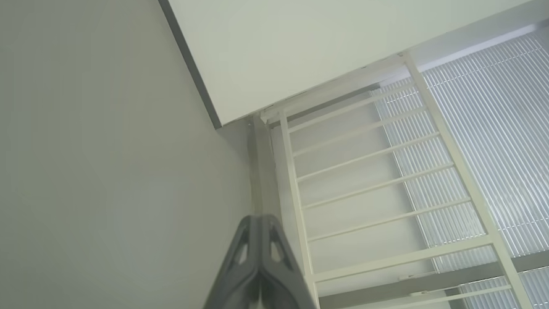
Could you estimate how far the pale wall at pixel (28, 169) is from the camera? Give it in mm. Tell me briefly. Its depth is about 579 mm.
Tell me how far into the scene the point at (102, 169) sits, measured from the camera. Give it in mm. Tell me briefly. I'd estimate 737 mm.
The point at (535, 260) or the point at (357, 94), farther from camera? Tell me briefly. I think the point at (357, 94).
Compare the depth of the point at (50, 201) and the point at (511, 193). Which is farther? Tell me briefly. The point at (511, 193) is farther.
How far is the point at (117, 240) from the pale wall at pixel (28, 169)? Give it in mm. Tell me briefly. 245 mm
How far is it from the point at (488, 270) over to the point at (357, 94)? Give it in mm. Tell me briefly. About 906 mm.
